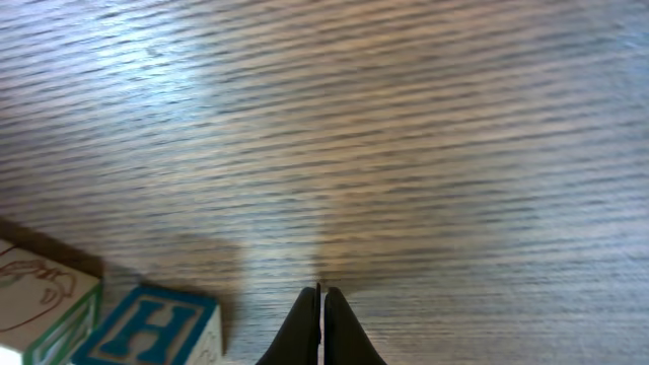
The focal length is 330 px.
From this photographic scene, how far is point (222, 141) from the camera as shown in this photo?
84mm

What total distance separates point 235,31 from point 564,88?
7.2 centimetres

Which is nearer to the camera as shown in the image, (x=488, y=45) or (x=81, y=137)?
(x=488, y=45)

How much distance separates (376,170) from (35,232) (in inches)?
4.36

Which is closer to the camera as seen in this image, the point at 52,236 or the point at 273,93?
the point at 273,93

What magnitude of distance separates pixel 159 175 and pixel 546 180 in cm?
10.0

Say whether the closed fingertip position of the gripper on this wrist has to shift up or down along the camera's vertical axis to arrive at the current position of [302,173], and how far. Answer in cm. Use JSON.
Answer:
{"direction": "up", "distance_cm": 3.7}

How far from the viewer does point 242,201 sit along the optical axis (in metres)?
0.091

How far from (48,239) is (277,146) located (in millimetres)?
86

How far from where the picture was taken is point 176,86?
0.080m

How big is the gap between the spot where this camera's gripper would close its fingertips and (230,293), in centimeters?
3.2

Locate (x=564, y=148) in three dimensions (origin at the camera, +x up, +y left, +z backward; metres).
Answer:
(0.008, -0.056, -0.075)

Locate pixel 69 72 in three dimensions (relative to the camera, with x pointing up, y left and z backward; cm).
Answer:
(2.7, 6.3, -8.1)

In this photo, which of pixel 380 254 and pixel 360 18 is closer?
pixel 360 18

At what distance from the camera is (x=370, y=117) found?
0.253 feet

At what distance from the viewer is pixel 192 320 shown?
9.9 centimetres

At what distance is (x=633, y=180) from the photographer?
7.6cm

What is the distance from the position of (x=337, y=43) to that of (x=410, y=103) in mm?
21

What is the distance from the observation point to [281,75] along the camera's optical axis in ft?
0.248

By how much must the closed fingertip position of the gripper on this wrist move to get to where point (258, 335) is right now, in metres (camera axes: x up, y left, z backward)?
(-0.018, 0.022, -0.019)

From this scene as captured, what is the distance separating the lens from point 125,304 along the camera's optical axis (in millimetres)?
101

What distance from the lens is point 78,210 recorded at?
3.93 inches

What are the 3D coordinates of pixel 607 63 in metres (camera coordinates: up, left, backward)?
(0.024, -0.059, -0.067)

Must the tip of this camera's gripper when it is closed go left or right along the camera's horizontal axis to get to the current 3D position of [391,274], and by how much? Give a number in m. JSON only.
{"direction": "right", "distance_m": 0.021}

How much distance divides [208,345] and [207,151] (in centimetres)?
6.2
